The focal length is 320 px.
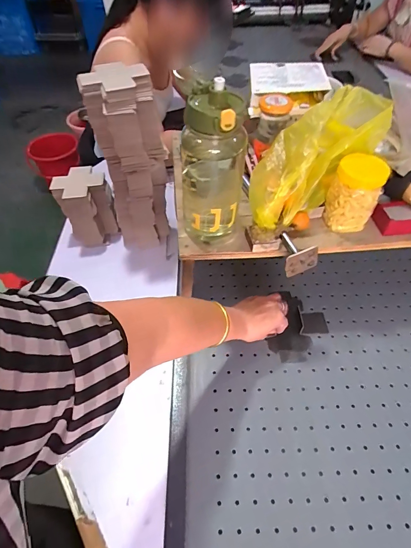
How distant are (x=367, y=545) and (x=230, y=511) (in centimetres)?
18.2

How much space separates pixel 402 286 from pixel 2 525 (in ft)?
2.465

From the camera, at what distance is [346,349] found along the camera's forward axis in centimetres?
59.9

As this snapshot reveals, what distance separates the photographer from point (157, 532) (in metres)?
0.440

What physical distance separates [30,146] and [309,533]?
8.774ft

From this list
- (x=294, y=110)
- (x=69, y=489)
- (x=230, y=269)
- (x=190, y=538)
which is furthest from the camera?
(x=230, y=269)

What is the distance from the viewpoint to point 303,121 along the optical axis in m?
0.505

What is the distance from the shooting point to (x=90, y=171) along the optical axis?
0.766 meters

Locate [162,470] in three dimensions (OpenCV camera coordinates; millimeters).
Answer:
(-64, 296, 490)

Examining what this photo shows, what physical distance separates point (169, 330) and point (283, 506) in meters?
0.327

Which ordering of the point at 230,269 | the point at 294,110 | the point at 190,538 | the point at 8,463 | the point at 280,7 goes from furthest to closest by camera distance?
the point at 280,7 → the point at 230,269 → the point at 294,110 → the point at 190,538 → the point at 8,463

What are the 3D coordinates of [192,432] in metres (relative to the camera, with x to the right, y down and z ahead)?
(-0.021, 0.252, 0.516)

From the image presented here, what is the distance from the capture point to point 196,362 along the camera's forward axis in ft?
1.914

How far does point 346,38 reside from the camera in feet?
5.138

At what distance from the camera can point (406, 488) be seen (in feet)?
1.524

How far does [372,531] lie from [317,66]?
0.782 metres

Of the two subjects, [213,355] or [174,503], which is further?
[213,355]

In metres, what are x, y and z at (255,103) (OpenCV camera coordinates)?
(0.096, -0.325, 0.617)

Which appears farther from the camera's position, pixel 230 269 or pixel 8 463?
pixel 230 269

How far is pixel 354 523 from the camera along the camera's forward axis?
0.439 m

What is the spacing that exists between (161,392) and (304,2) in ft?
7.274

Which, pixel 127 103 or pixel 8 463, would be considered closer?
pixel 8 463

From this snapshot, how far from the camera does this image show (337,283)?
0.698 m
